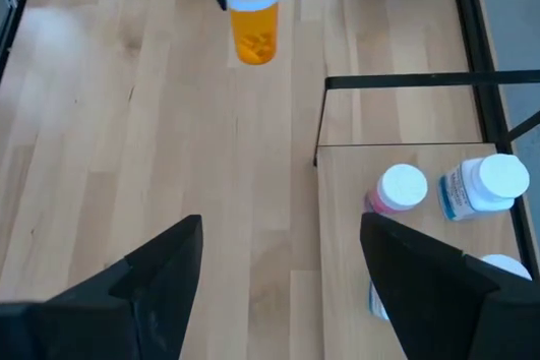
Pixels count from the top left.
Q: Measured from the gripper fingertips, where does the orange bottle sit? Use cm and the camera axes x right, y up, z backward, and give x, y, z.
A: -0.6, 14.0, -17.0
